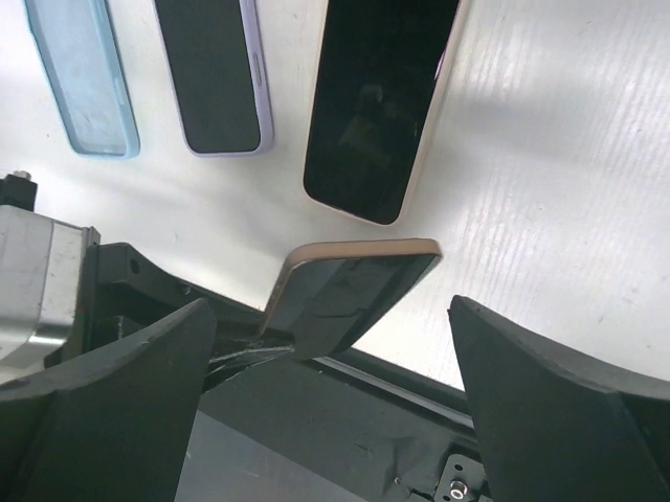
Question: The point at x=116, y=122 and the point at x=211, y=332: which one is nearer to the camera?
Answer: The point at x=211, y=332

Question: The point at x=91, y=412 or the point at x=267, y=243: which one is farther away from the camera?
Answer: The point at x=267, y=243

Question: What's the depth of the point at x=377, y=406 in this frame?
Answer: 33.4cm

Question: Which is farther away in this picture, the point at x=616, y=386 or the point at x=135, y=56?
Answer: The point at x=135, y=56

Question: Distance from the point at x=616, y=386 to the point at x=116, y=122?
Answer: 38.4cm

